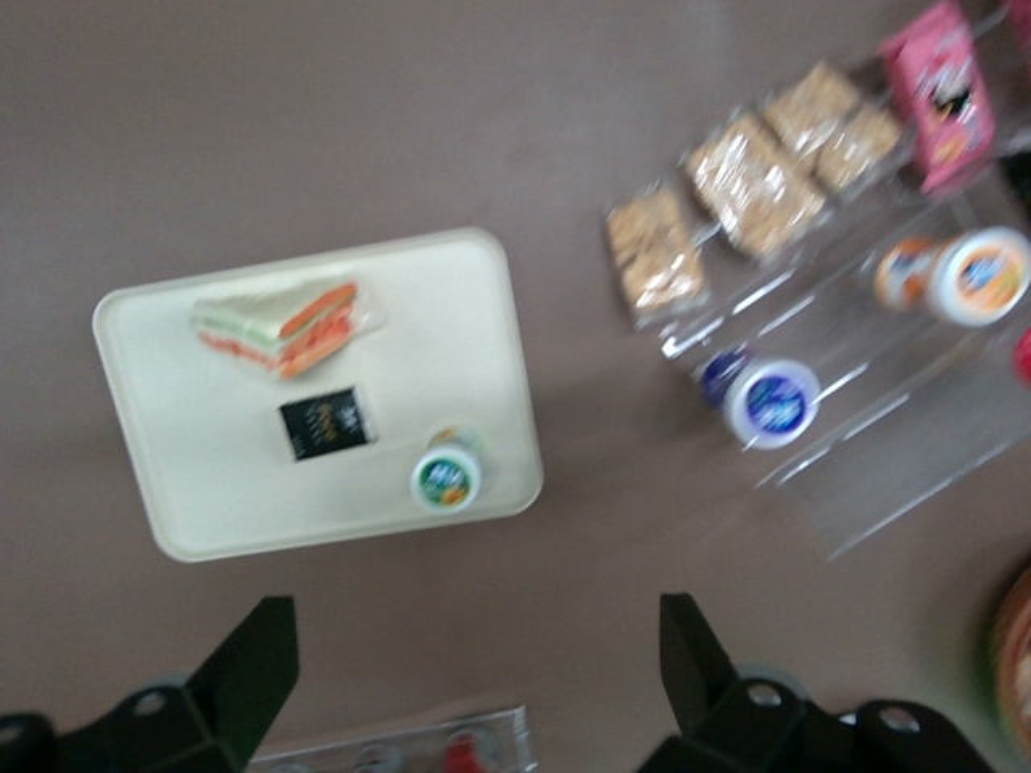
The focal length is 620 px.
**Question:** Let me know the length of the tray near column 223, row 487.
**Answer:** 38.7 centimetres.

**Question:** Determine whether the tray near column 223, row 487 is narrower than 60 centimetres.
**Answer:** Yes.

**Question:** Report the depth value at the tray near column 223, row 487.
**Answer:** 59.8 centimetres.

